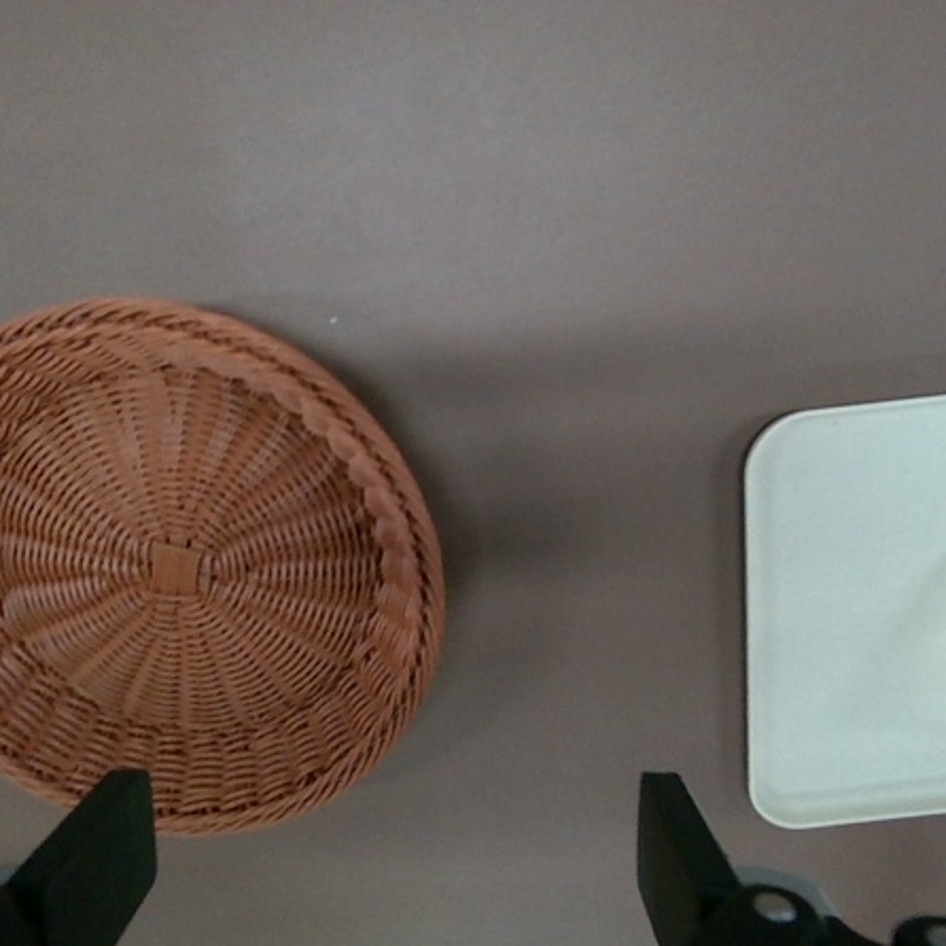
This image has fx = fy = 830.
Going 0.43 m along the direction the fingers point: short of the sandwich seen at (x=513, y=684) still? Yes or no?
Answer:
not visible
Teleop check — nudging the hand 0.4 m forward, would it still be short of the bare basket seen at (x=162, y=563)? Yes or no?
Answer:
no
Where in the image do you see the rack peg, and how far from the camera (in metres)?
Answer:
no rack peg in this image
